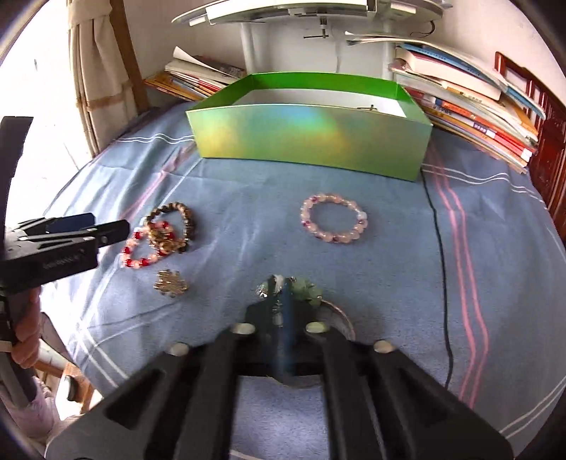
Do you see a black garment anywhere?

No

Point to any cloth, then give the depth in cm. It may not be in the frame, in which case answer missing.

(247, 198), 21.3 cm

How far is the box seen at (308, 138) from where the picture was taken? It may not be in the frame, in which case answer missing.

21.1 cm

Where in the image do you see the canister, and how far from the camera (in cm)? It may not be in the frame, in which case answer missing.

missing

